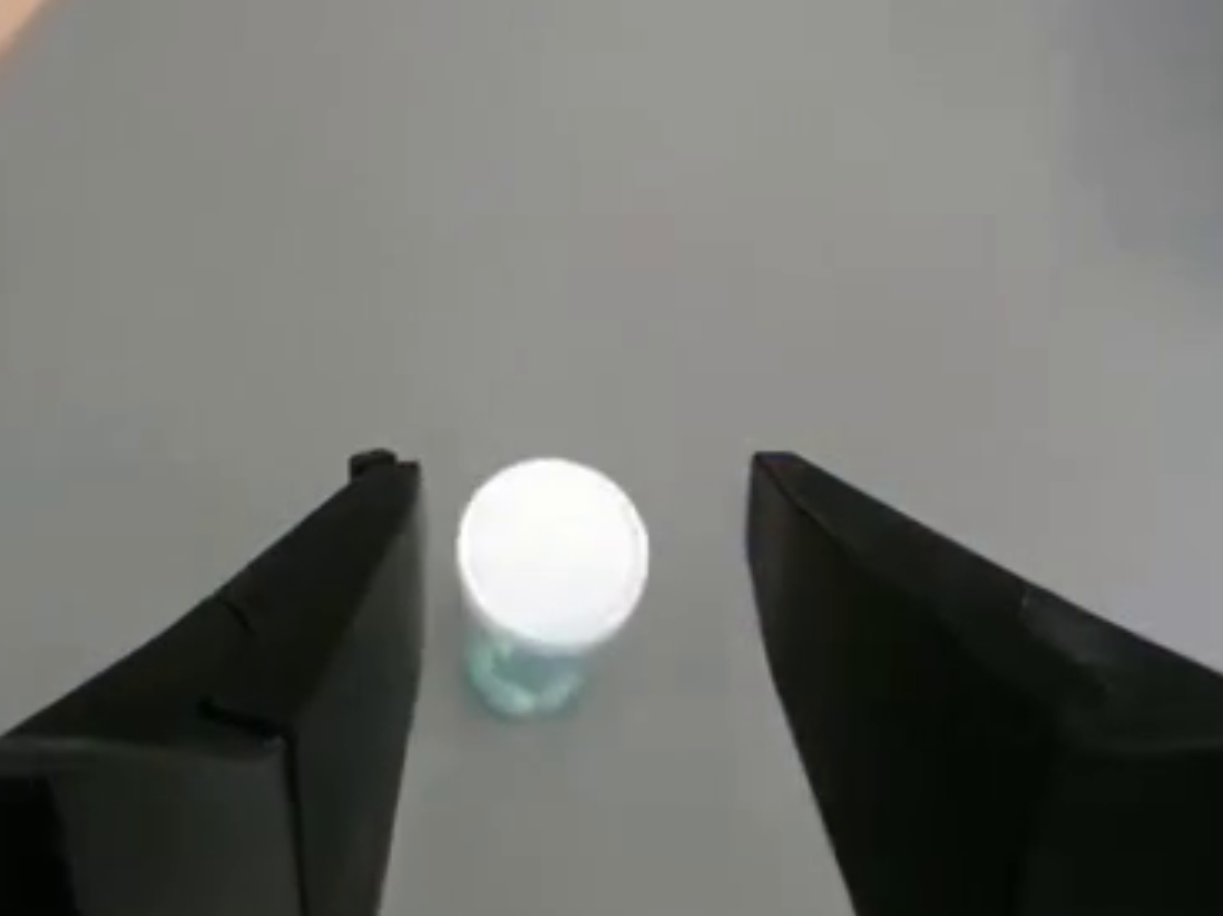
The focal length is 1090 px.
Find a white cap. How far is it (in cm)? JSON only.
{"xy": [549, 553], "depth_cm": 16.5}
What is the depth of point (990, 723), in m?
0.066
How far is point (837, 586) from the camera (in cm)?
8.6
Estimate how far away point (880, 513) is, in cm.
9.1
